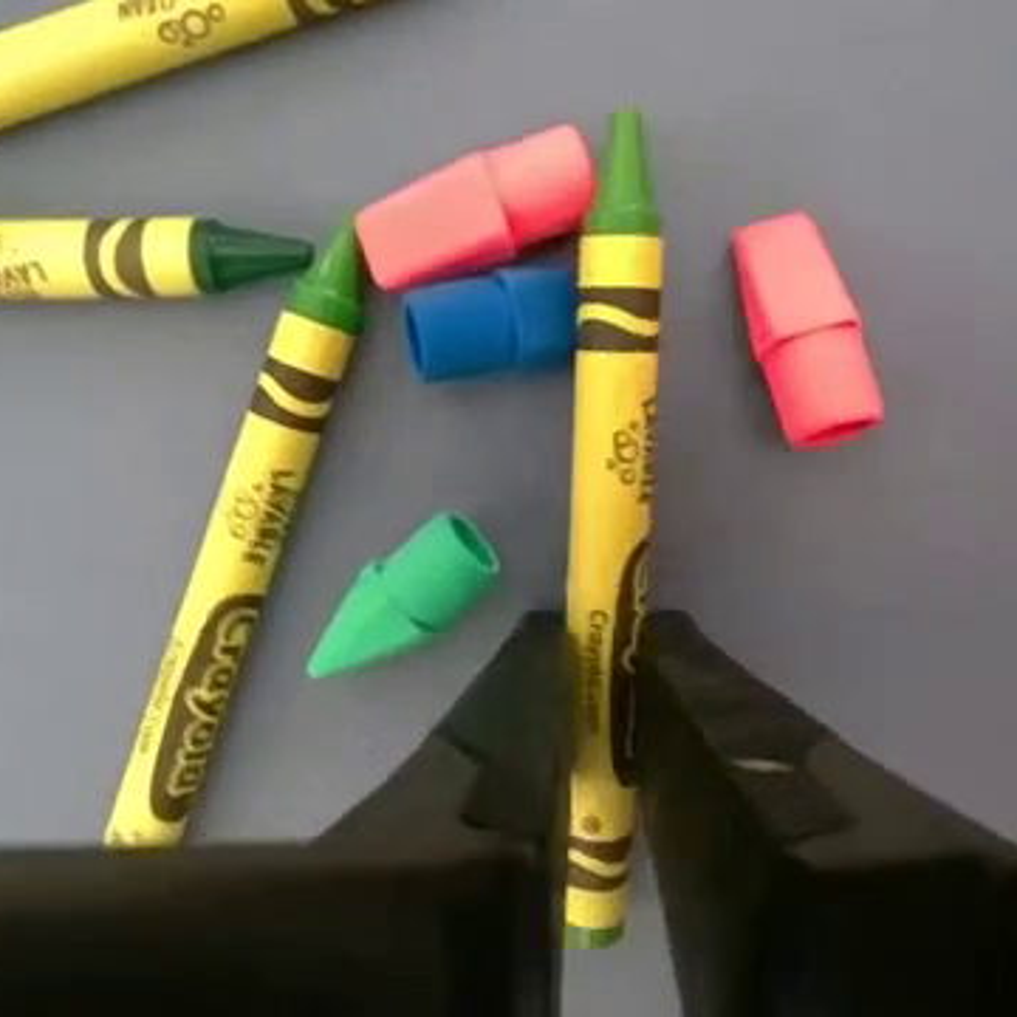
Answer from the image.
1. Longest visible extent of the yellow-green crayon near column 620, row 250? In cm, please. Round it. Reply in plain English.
A ruler laid along the yellow-green crayon near column 620, row 250 would read about 8cm.
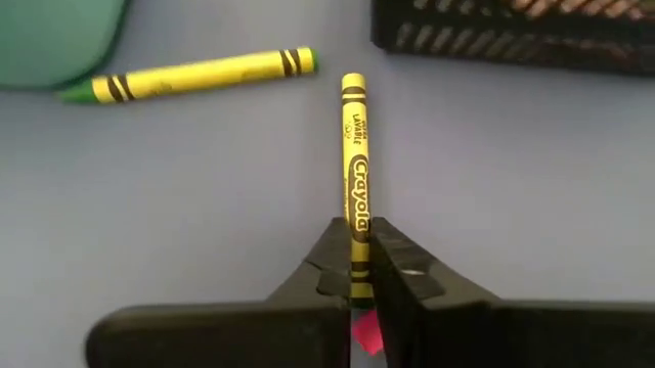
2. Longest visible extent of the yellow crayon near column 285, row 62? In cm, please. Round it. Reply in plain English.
A ruler laid along the yellow crayon near column 285, row 62 would read about 9cm.
